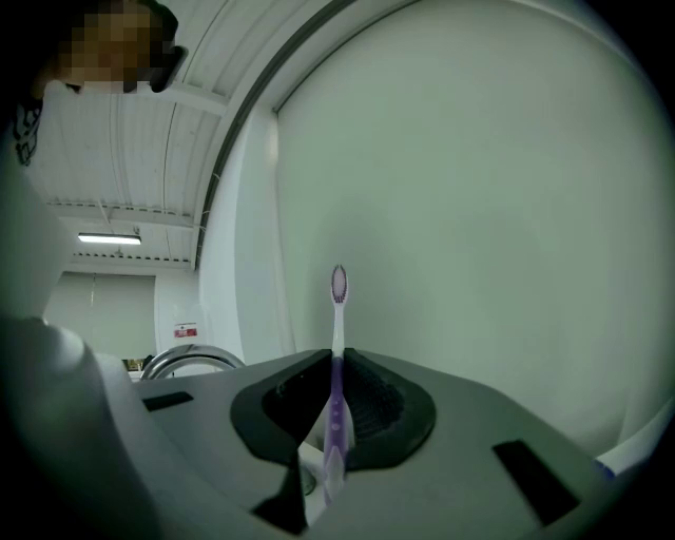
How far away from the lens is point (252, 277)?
46.4 centimetres

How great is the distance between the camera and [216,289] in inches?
28.11

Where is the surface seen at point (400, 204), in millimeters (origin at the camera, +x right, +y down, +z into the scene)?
(115, -121, 273)

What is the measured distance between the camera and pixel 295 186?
536 mm

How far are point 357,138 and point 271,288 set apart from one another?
1.683ft

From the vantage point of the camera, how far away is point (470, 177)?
18.9 centimetres

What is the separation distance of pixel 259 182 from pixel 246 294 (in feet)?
1.609

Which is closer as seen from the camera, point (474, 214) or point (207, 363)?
point (207, 363)

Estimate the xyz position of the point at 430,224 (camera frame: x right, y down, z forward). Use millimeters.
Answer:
(152, -74, 235)

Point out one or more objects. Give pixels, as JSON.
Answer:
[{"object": "purple-and-white toothbrush", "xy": [338, 315]}]

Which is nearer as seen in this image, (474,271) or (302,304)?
(474,271)

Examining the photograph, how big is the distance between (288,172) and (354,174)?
392 mm

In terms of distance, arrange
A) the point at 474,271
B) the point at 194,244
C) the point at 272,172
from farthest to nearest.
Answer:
the point at 194,244 > the point at 272,172 > the point at 474,271

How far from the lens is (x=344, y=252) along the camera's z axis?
0.356 metres

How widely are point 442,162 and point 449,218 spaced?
0.107 metres

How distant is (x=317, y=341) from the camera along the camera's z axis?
0.395 metres

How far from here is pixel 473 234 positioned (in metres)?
0.191

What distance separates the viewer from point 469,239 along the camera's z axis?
0.638 ft
